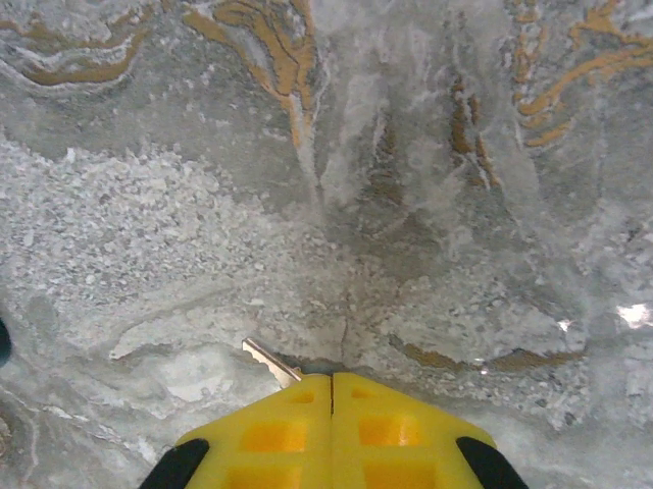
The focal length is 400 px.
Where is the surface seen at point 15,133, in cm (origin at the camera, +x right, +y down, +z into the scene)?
(-7.8, -2.7, 9.8)

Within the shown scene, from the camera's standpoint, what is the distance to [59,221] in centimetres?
10.3

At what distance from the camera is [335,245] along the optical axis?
87 mm

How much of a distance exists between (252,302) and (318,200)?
0.03 m

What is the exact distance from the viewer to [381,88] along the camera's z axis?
0.247 feet

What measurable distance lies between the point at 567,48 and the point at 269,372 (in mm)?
92

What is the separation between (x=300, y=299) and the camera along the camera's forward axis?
93 millimetres

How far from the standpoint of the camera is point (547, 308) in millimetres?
80

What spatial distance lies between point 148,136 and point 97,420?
0.09 meters

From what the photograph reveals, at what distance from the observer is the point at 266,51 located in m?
0.08

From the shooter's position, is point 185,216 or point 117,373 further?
point 117,373

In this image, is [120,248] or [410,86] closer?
[410,86]

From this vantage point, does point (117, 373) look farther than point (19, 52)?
Yes

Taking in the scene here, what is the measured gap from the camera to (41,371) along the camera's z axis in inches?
4.82

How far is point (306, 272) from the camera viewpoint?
9.0cm

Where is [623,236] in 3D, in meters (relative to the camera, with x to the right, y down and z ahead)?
(0.054, -0.001, 0.073)

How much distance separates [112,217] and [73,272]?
23 millimetres

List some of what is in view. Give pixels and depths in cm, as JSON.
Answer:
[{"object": "silver key", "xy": [269, 361], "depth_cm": 10.0}]
